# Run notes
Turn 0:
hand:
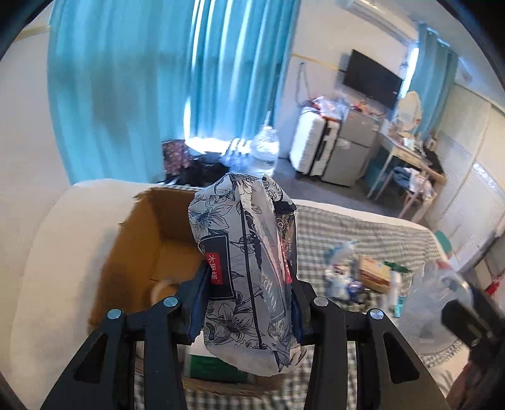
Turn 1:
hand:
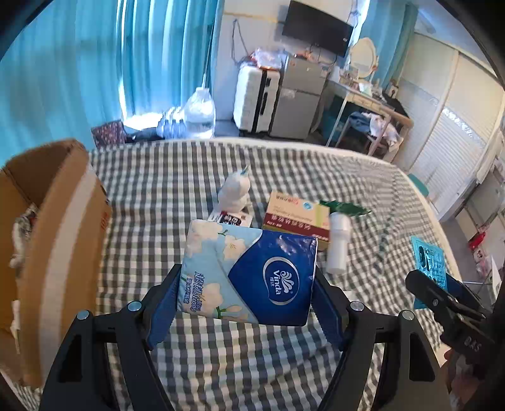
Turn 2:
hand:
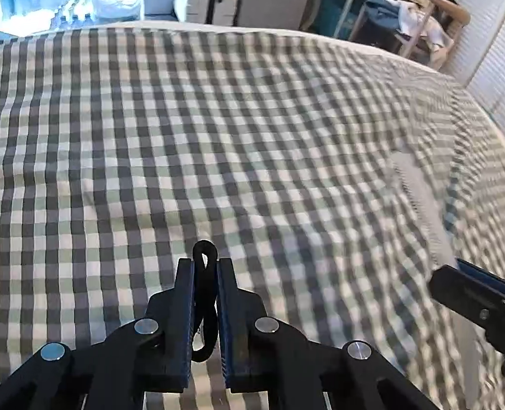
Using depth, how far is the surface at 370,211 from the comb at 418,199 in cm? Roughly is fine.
7 cm

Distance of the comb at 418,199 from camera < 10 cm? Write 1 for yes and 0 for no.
0

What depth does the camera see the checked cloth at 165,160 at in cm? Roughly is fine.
21 cm

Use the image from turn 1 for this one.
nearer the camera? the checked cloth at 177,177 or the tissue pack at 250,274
the tissue pack

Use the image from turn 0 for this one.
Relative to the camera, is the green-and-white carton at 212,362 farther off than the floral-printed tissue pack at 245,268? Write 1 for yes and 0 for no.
1

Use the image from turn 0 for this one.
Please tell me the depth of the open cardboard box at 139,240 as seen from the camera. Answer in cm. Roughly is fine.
28 cm

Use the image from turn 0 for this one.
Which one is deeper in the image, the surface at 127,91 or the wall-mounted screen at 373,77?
the wall-mounted screen at 373,77

